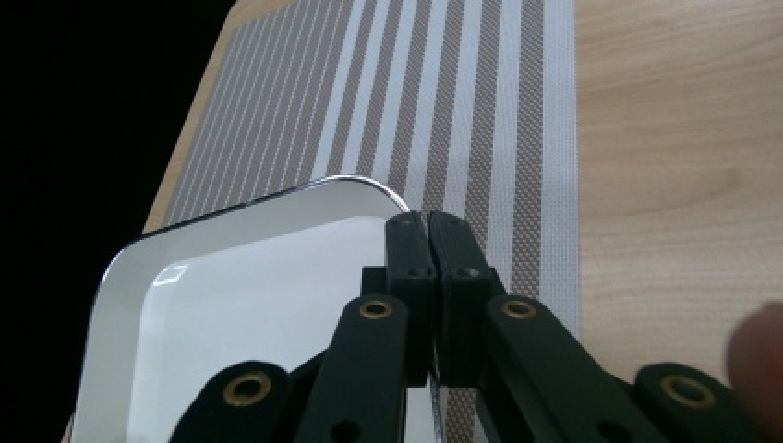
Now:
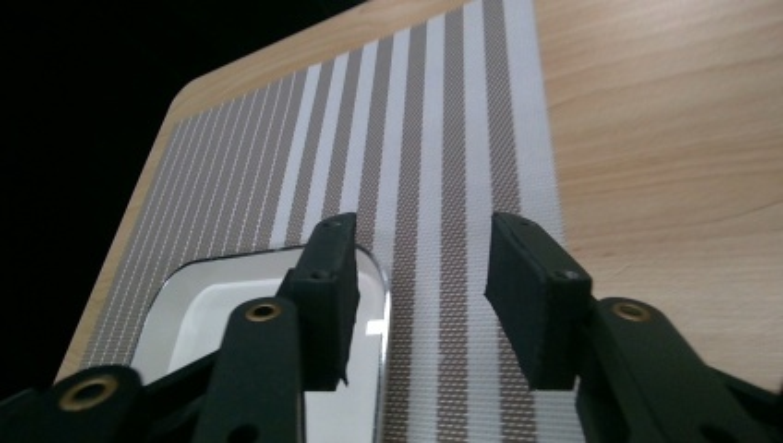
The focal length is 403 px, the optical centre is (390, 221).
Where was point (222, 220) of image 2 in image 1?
[283, 102]
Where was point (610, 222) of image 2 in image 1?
[615, 72]
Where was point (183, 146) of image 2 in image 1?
[243, 47]
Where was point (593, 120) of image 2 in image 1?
out of view
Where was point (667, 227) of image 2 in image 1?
[660, 72]
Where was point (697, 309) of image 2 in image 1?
[673, 126]
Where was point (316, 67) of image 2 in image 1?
out of view
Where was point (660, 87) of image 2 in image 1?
out of view
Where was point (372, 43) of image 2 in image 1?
out of view
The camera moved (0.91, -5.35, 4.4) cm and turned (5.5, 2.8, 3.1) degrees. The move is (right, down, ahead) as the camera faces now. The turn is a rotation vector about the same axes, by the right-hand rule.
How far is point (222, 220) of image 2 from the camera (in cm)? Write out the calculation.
Match in image 1: (283, 102)
Lens distortion: small
Corrected for the turn = (283, 102) rotated by (-5.5, -2.8, -3.1) degrees = (259, 148)
Shift in y = 148 - 220 = -72 px
Pixels from centre = 148 - 221 = -73 px
Depth = (focal length · move down - pixels from centre · move ahead) / shift = (403 · (-5.35) - (-73) · 4.4) / (-72) = (-2156.05 - (-321.2)) / (-72) = -1834.85 / (-72) = 25.5 cm
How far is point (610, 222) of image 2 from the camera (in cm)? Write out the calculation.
Match in image 1: (615, 72)
Lens distortion: small
Corrected for the turn = (615, 72) rotated by (-5.5, -2.8, -3.1) degrees = (577, 107)
Shift in y = 107 - 222 = -115 px
Pixels from centre = 107 - 221 = -114 px
Depth = (focal length · move down - pixels from centre · move ahead) / shift = (403 · (-5.35) - (-114) · 4.4) / (-115) = (-2156.05 - (-501.6)) / (-115) = -1654.45 / (-115) = 14.4 cm
